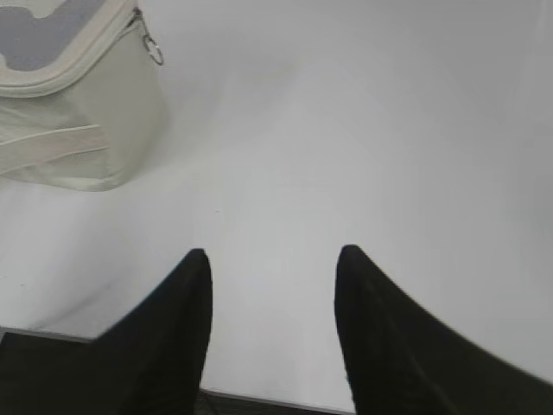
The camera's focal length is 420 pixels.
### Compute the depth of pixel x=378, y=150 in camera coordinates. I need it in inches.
17.2

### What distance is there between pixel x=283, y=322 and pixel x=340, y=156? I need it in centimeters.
18.0

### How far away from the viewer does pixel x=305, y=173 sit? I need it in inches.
16.8

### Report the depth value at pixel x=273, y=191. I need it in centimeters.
41.7

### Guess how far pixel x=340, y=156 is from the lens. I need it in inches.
17.2

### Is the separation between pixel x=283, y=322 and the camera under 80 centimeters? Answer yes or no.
Yes.

